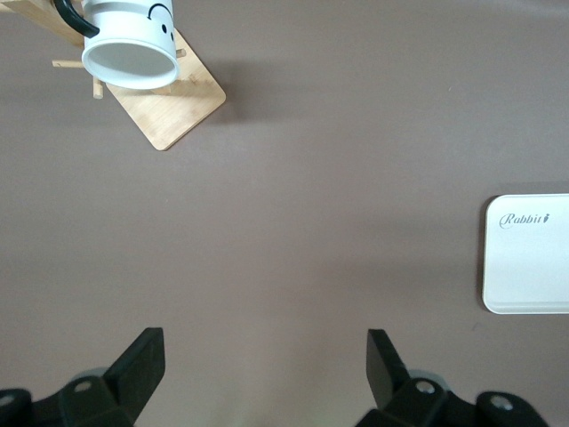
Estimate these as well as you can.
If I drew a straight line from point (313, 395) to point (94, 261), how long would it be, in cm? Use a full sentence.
Taking depth into account, point (313, 395) and point (94, 261) are 49.7 centimeters apart.
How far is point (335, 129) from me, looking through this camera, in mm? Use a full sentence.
In camera coordinates, point (335, 129) has a depth of 613 millimeters.
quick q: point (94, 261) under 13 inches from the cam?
No
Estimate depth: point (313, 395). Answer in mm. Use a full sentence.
The range from the camera to point (313, 395) is 673 millimeters.
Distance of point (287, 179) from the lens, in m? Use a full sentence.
In this image, the depth of point (287, 179) is roughly 0.626 meters.
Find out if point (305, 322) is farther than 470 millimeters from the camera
Yes
